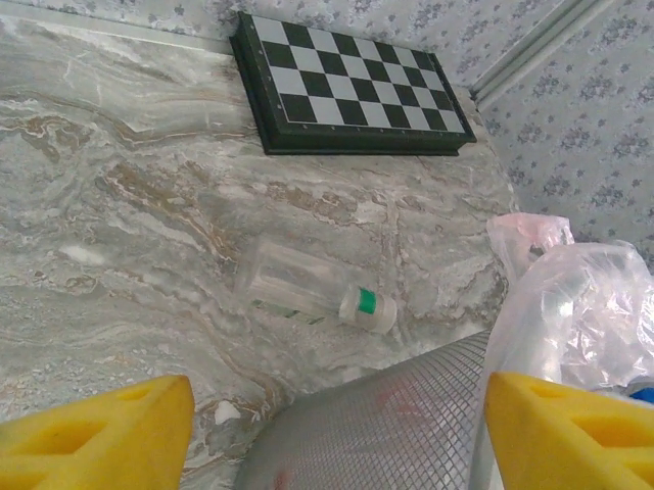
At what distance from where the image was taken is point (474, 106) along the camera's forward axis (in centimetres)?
80.0

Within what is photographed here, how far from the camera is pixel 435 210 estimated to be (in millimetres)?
585

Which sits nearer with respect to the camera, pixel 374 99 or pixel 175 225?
pixel 175 225

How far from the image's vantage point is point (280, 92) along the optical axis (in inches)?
18.30

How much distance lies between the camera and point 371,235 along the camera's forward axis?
1.650 feet

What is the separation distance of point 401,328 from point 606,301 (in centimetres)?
32.3

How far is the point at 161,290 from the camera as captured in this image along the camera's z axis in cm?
35.4

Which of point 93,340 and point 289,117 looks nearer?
point 93,340

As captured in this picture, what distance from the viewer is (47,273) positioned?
31.5 cm

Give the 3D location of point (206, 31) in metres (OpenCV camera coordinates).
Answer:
(-0.160, -0.274, 0.508)

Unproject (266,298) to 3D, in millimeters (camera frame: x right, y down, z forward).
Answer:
(-65, 53, 400)

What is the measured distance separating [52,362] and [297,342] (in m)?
0.203

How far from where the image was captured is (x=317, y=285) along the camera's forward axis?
17.14 inches

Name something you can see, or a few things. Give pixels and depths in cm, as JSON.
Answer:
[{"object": "chequered board", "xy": [347, 87], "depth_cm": 53.1}, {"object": "stray bottle", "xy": [312, 291], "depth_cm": 42.8}]

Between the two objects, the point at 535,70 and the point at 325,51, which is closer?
the point at 325,51

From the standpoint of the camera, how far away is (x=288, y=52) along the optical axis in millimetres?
500

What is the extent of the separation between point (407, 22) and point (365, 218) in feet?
1.074

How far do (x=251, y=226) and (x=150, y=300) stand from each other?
0.127 m
